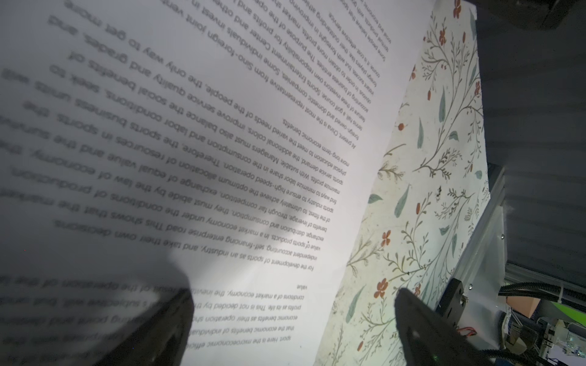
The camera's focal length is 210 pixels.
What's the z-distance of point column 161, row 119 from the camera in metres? Around 0.082 m
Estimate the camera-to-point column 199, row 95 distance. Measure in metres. Around 0.088 m
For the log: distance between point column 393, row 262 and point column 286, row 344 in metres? Around 0.121 m
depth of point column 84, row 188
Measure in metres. Around 0.072 m
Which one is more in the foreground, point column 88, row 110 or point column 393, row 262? Point column 88, row 110
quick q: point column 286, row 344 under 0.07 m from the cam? No
